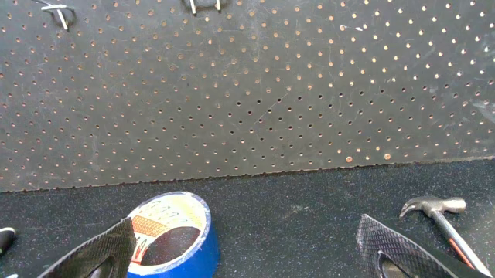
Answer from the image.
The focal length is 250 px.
If you slide a sheet of paper up over the printed photo from its bottom edge, which of the blue tape roll seen at 195,265 or the hammer seen at 431,205 gets hidden first?
Answer: The blue tape roll.
Suppose the picture is drawn on a screen starting at its top row. Which shows up first, the hammer seen at 431,205 or the blue tape roll seen at 195,265?
Answer: The hammer.
